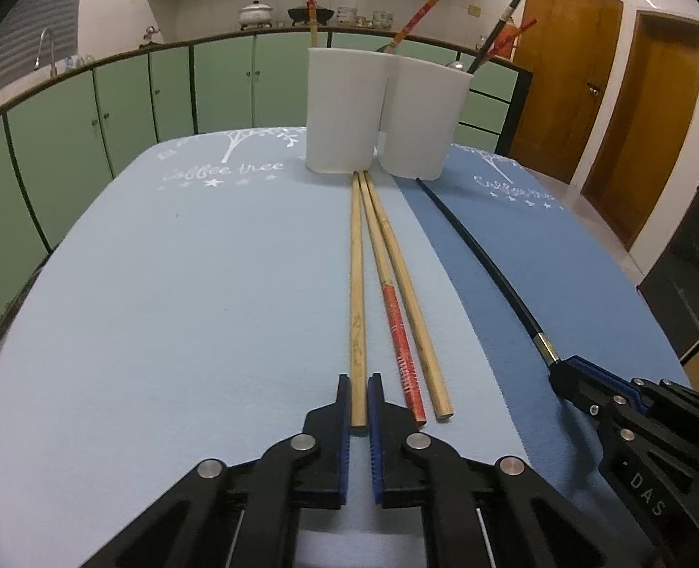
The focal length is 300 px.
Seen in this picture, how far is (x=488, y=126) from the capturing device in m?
1.545

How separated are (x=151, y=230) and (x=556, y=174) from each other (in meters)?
2.927

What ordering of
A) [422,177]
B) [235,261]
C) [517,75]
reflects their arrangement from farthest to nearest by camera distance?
[517,75]
[422,177]
[235,261]

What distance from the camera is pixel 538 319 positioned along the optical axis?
17.0 centimetres

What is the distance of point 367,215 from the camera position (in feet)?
0.734

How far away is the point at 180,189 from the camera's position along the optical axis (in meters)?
0.244

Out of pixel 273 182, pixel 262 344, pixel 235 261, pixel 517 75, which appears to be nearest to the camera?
pixel 262 344

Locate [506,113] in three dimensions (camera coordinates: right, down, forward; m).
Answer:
(0.938, -1.066, 1.453)

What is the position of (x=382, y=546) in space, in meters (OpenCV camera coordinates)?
(0.011, 0.096, 0.079)

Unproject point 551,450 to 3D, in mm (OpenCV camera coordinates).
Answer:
(99, 80, 107)

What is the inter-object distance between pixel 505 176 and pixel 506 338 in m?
0.290

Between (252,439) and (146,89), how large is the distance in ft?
6.264

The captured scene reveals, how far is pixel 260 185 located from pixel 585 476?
12.38 inches

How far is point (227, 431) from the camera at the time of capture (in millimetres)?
107

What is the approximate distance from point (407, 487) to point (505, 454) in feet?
0.260

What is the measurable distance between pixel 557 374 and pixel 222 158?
0.357 meters

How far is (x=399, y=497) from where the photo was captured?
5.9 centimetres

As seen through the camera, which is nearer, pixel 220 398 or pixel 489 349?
pixel 220 398

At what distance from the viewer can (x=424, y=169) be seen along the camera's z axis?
0.939ft

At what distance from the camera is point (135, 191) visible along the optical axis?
0.243 meters

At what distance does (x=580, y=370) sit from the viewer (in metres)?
0.117
